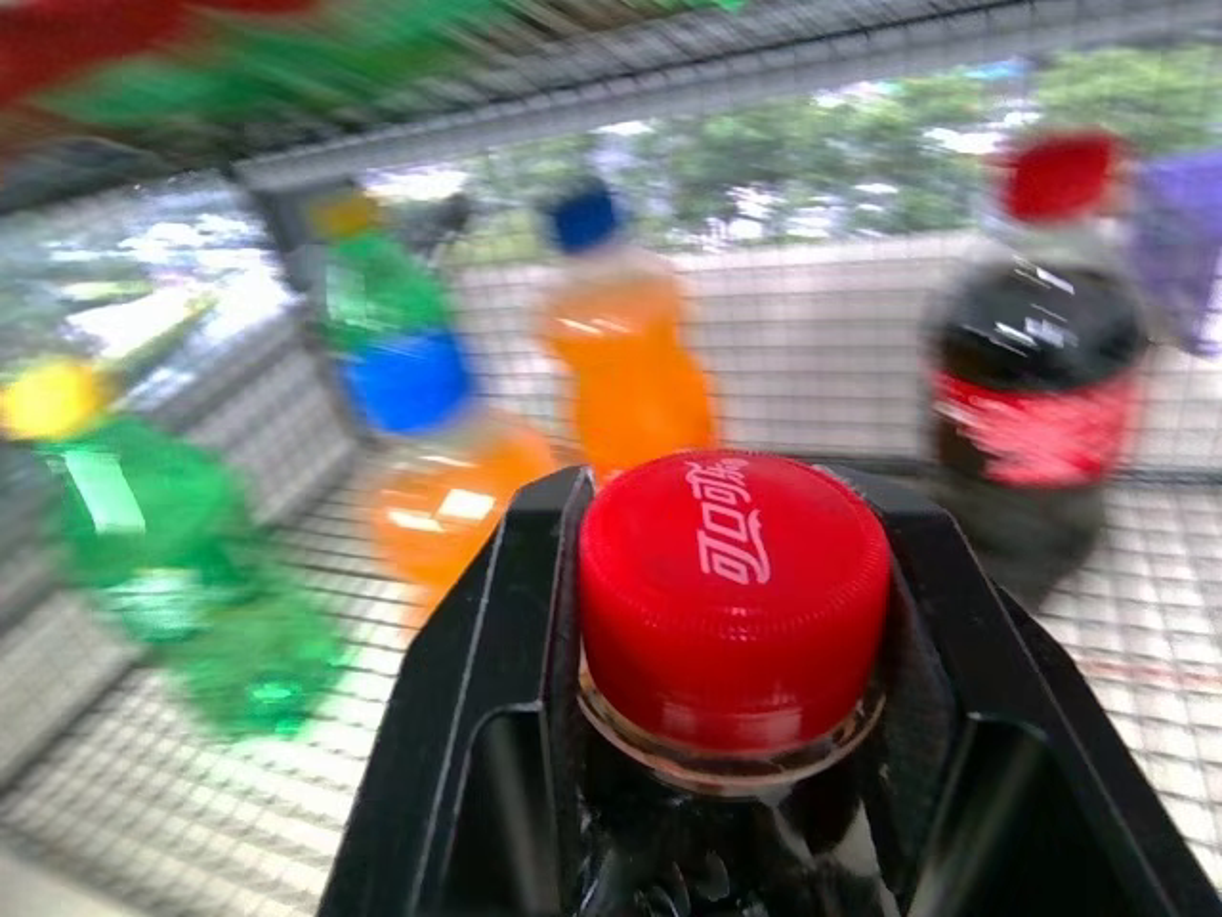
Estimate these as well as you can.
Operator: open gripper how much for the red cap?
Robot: I'd estimate 27 millimetres.
